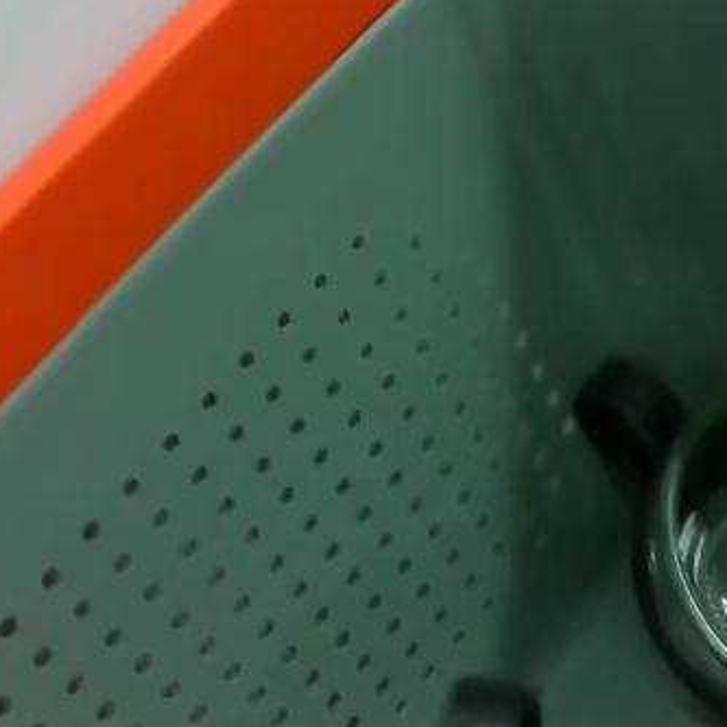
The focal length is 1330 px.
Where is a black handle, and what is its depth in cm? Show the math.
Location: (629, 415)
Edges: (579, 391), (673, 442)
Apparent size = sqrt((673 - 579)**2 + (442 - 391)**2) = 107 px
True size ~ 2.2 cm
Depth = focal length * true size / apparent size = 1330 * 2.2 / 107 = 27.3 cm
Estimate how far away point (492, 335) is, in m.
0.27
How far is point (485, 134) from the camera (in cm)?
25.1
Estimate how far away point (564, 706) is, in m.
0.32
